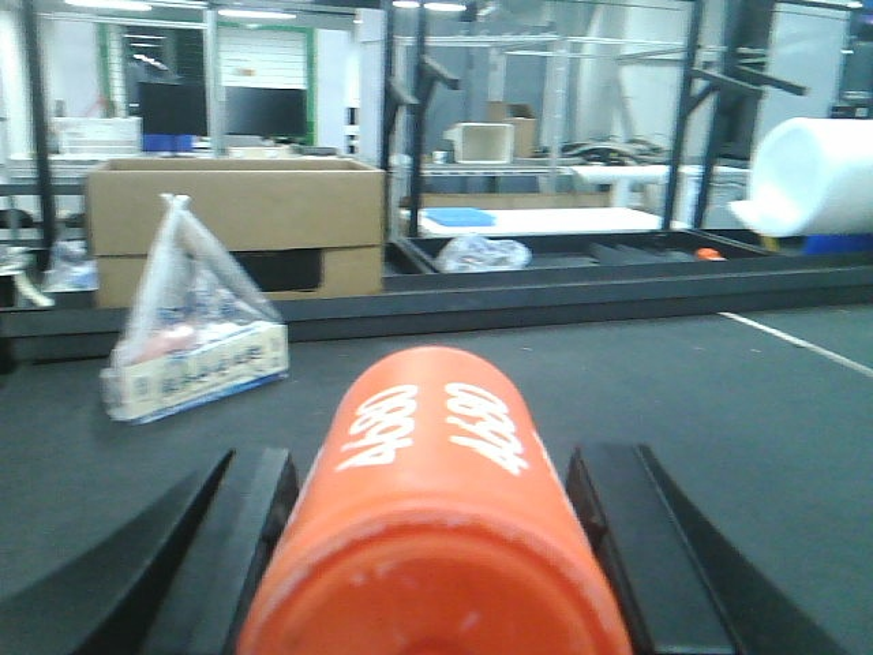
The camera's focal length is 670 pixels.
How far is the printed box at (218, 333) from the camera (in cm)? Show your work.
True size ≈ 21.5 cm
Endpoints: (134, 302), (287, 359)
Apparent size = √((287 − 134)² + (359 − 302)²) = 163 px
Depth = focal length × true size / apparent size = 670 × 21.5 / 163 = 88.4 cm
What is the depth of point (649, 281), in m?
1.237
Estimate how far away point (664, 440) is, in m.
0.834
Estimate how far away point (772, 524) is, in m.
0.670
